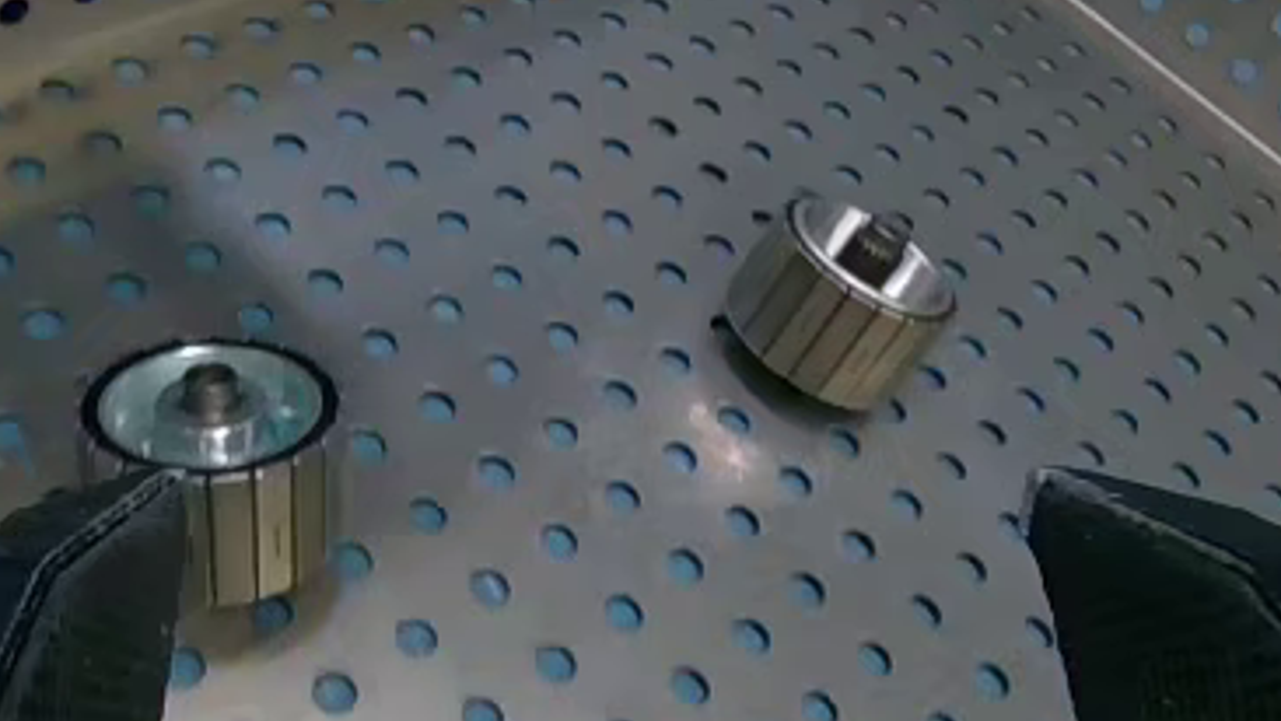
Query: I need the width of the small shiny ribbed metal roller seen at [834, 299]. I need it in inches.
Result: 1.3 in.
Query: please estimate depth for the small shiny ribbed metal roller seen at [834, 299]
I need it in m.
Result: 0.227 m.
